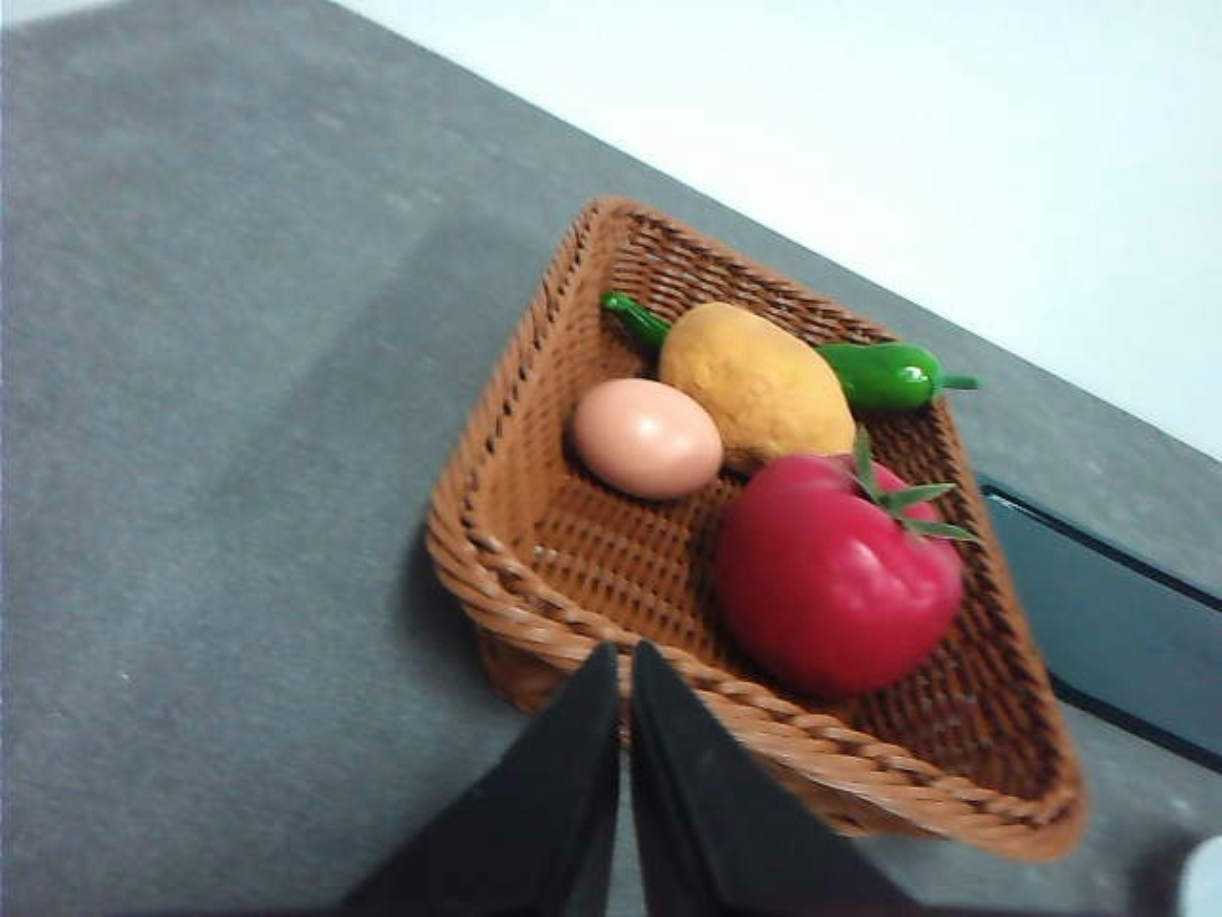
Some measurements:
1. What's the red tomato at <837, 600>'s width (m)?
0.076 meters
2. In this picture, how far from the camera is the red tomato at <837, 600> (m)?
0.256 meters
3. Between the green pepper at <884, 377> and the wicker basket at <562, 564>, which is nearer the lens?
The wicker basket
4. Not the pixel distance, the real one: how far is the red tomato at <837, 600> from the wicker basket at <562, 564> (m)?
0.092 meters
